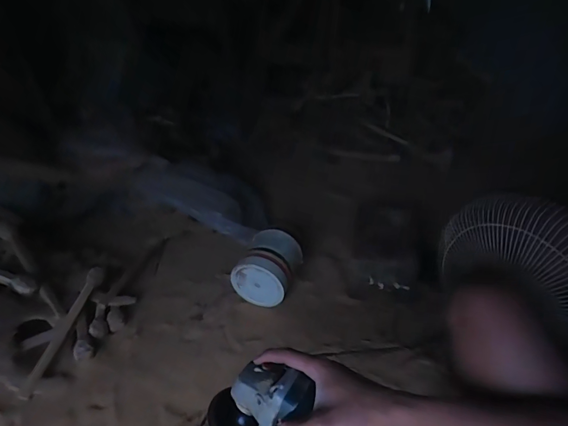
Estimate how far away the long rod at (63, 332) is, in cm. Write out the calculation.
Edges: (100, 267), (22, 399)
Actual size ≈ 44.1 cm
Size in pixels = √((100 − 22)² + (399 − 267)²) = 153 px
Focal length ≈ 350 px
Distance from the camera = focal length × actual size ÷ size in pixels = 350 × 44.1 ÷ 153 = 100.9 cm
